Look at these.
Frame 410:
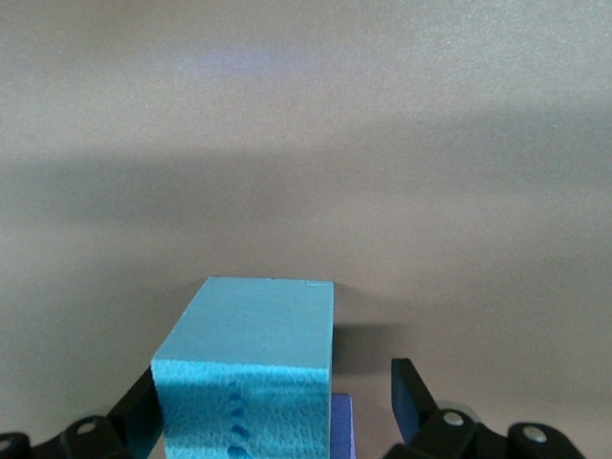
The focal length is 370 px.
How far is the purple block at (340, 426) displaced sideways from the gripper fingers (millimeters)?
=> right 26
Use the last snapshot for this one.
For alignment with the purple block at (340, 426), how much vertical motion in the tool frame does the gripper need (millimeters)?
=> down 32
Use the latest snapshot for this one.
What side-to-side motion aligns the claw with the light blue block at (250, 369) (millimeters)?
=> left 8
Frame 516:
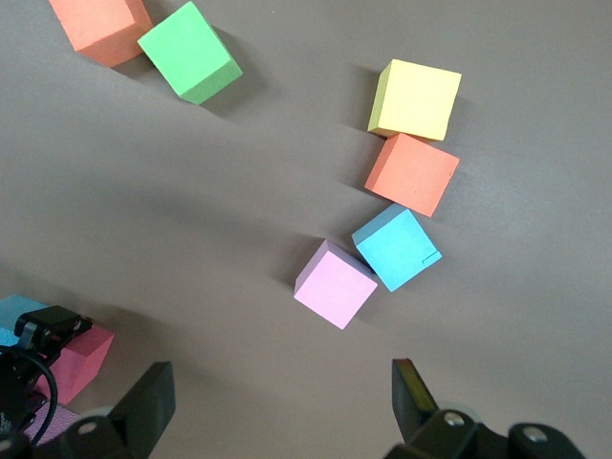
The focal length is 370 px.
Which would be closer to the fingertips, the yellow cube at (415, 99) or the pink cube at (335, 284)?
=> pink cube
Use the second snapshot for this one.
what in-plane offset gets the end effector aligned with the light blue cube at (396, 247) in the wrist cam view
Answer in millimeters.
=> right 98 / up 22
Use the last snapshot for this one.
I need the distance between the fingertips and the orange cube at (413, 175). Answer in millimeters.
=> 238
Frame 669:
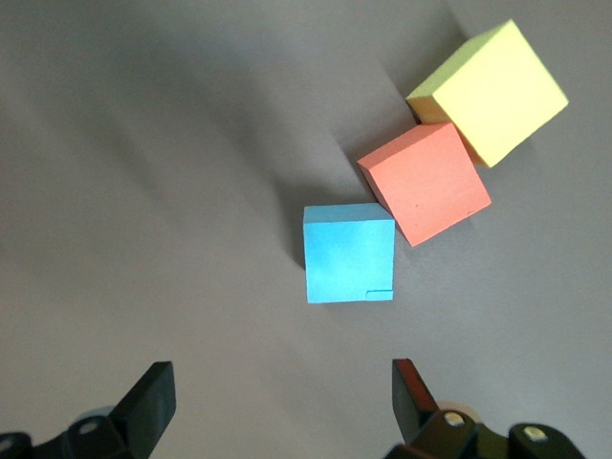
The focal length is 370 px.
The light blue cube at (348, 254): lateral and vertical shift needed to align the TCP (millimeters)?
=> right 39 / up 33
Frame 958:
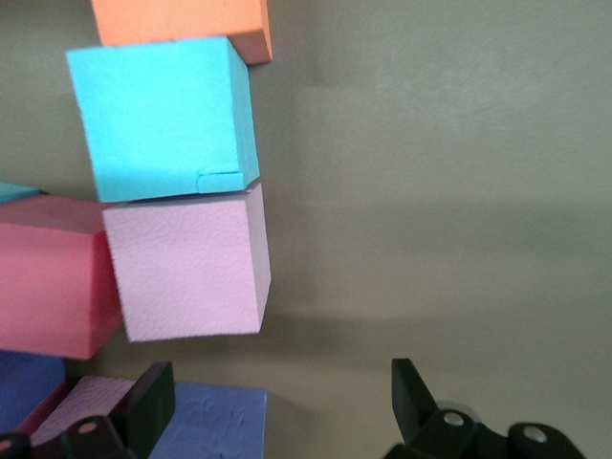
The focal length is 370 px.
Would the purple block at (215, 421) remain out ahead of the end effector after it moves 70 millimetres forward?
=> no
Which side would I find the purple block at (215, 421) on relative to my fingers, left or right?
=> left
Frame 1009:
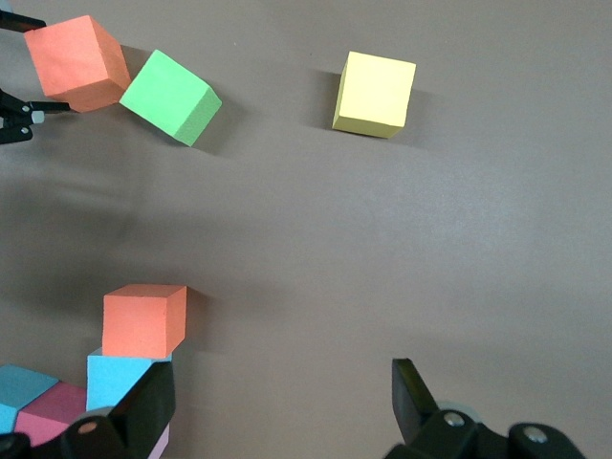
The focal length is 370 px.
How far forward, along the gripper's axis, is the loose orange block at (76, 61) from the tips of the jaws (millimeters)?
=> 196
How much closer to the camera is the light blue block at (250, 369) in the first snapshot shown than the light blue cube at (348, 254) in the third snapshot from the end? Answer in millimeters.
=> 138
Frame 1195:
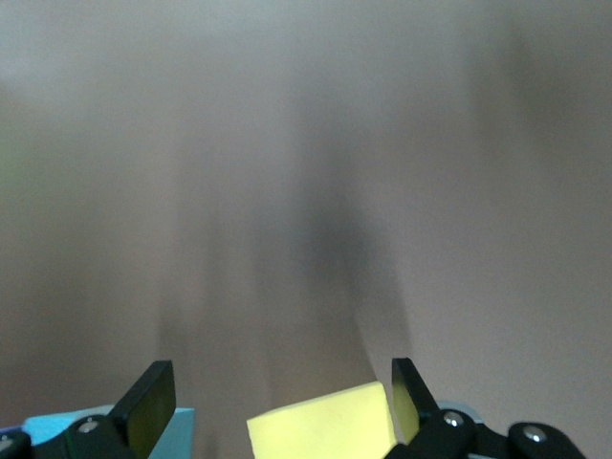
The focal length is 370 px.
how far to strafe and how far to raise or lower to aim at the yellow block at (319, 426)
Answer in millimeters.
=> right 16 / down 29
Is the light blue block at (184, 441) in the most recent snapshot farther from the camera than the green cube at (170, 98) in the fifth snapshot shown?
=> no
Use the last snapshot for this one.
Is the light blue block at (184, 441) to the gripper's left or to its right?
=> left
